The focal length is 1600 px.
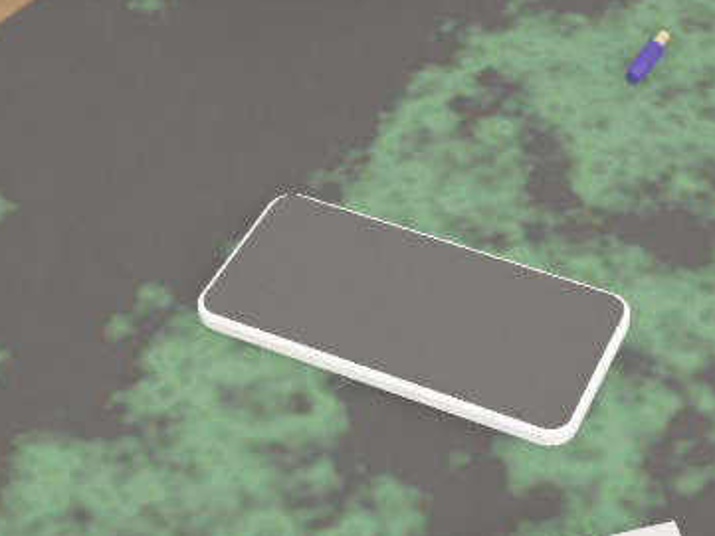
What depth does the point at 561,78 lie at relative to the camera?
701 millimetres

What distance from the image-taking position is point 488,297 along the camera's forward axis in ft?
1.98

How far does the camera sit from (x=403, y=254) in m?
0.62

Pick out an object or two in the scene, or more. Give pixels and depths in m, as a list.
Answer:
- phone (418,317): 0.597 m

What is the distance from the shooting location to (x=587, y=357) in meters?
0.58

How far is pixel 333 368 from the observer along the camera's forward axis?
23.17 inches
